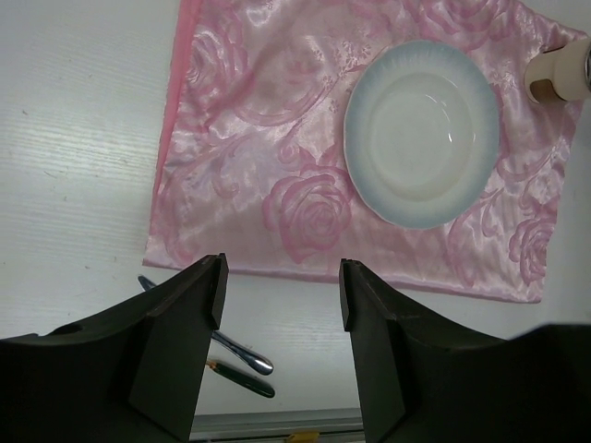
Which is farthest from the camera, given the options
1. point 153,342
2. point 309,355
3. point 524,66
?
point 524,66

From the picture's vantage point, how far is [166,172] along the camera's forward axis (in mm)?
357

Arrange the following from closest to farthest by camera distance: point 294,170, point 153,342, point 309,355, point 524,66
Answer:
point 153,342
point 294,170
point 309,355
point 524,66

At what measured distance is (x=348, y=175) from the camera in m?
0.421

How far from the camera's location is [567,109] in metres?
0.515

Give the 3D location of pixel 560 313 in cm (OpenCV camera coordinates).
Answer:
(42.5, 14.2, 57.4)

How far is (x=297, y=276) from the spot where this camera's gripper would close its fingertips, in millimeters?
274

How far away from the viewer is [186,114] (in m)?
0.356

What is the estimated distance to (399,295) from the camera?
4.00 inches

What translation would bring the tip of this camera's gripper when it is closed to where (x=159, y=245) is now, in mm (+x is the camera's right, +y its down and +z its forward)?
(-129, 3, 209)

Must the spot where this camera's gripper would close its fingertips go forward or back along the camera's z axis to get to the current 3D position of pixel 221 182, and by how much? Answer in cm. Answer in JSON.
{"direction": "forward", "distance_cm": 22.6}

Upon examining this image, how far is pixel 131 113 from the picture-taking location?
13.62 inches

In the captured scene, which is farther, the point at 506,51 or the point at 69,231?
the point at 506,51

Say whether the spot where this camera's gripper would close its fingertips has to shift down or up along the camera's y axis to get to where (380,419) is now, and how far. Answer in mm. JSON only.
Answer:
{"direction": "down", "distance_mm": 30}

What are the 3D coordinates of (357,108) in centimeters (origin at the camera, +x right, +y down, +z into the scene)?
(6.7, -12.5, 38.8)

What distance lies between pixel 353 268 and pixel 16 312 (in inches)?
14.09

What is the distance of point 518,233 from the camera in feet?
1.697

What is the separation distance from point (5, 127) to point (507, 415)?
407mm

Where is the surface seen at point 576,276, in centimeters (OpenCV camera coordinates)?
(44.9, 8.2, 57.3)

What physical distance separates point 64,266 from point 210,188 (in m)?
0.158

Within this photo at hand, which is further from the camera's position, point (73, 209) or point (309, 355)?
point (309, 355)

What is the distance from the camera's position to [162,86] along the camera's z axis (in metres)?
0.351

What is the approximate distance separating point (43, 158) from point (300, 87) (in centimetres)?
25.7

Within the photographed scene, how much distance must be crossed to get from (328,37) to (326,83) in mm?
47

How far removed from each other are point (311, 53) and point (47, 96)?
256 millimetres

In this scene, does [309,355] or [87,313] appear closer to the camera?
[87,313]

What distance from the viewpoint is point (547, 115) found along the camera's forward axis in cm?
50.4
